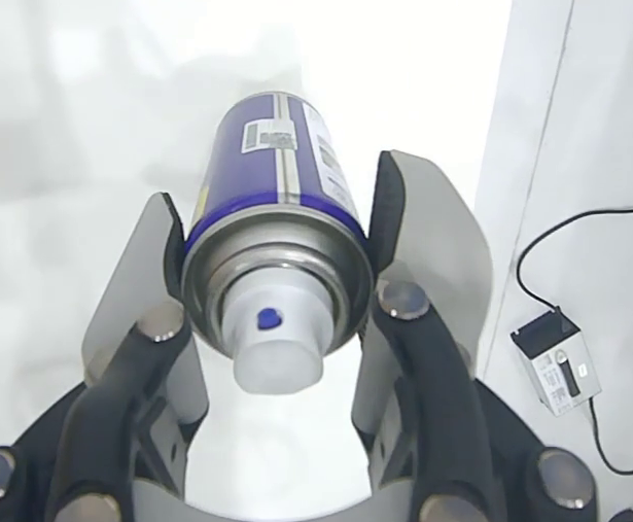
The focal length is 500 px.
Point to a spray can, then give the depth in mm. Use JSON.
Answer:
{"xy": [274, 151], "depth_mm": 117}

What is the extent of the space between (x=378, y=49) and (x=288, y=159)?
101mm

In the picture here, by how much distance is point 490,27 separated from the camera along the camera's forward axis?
19.5 cm

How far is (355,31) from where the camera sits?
0.608 feet

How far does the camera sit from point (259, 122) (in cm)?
13.4

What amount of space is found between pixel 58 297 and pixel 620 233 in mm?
1155

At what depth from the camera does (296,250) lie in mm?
100

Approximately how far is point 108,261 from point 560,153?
0.960m

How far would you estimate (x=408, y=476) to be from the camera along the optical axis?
0.080 metres

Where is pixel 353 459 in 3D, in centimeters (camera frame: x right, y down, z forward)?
(2.1, 12.1, 32.1)

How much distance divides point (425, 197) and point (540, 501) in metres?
0.057

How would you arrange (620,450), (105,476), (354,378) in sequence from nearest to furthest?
(105,476), (354,378), (620,450)

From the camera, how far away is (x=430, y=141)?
218mm

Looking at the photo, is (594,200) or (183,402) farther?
(594,200)

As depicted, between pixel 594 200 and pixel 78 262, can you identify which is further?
pixel 594 200

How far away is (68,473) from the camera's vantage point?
69mm

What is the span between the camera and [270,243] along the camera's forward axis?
0.327ft

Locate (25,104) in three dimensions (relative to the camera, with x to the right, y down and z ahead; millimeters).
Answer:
(-111, -55, 177)
